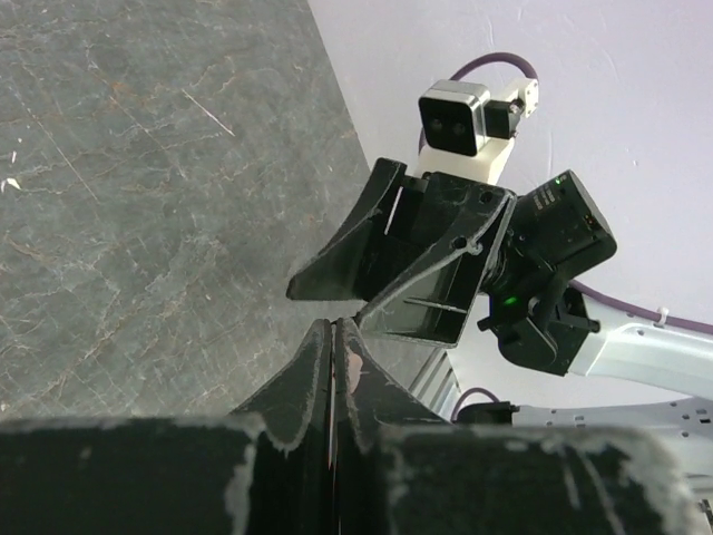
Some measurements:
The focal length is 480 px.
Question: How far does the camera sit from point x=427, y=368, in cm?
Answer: 77 cm.

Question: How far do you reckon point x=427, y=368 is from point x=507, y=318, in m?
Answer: 0.40 m.

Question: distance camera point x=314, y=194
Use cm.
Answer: 61 cm.

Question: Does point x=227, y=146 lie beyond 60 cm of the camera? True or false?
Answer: False.

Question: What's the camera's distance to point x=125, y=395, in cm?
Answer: 30 cm.

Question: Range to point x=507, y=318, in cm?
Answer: 38 cm.

